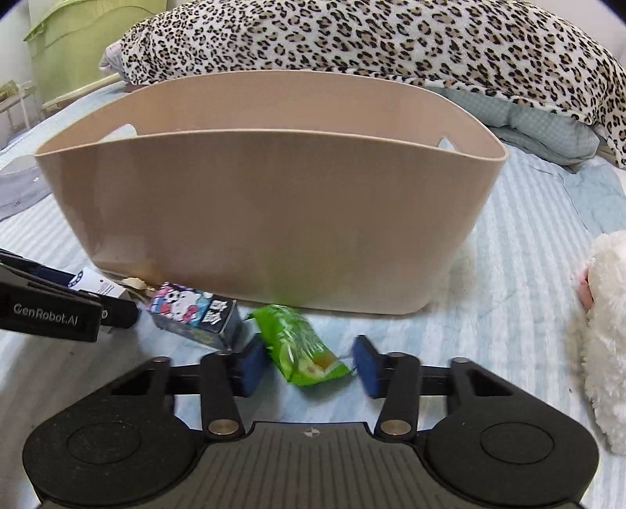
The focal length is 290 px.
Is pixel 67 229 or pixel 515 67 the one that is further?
pixel 515 67

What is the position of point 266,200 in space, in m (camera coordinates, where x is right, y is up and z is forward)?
(-0.019, 0.030, 0.115)

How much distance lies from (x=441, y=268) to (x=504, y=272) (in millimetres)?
107

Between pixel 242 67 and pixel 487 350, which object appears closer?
pixel 487 350

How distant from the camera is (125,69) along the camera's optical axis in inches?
22.56

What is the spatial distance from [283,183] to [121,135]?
0.222 meters

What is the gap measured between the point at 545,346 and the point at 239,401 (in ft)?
0.672

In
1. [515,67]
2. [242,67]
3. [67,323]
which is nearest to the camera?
[67,323]

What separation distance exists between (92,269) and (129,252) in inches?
3.25

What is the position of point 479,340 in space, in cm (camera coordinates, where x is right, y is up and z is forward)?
(10.7, -4.2, 16.3)

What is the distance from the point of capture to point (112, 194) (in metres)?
0.120

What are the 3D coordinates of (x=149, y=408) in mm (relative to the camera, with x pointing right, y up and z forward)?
(-39, -32, 57)

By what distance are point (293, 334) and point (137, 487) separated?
9.3 centimetres

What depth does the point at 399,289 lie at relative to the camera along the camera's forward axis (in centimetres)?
15.5

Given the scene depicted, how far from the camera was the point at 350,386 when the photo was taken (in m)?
0.146

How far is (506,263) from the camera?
0.212 metres

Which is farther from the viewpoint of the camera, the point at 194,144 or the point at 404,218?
the point at 404,218

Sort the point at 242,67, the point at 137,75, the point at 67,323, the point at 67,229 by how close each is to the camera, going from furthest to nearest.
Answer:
the point at 137,75
the point at 242,67
the point at 67,229
the point at 67,323

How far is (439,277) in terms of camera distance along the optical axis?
0.153m

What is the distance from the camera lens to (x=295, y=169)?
10.3 cm

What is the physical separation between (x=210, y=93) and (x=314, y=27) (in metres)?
0.359

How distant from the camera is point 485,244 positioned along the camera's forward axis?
0.228m

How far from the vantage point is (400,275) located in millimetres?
146
